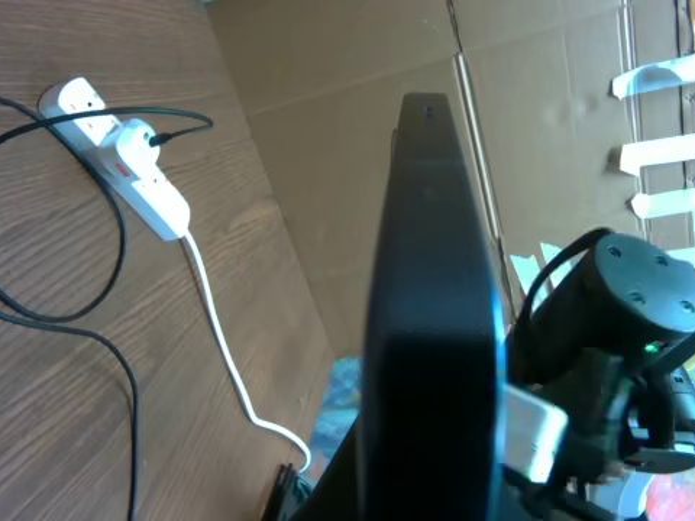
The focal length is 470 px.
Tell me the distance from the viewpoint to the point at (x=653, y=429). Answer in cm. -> Around 24.5 cm
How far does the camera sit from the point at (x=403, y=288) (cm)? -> Around 5.3 cm
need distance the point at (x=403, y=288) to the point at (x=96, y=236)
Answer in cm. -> Around 53.2 cm
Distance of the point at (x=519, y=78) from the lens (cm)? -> Around 86.8 cm
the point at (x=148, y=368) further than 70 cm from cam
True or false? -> False
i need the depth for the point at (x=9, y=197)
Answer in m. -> Around 0.431 m
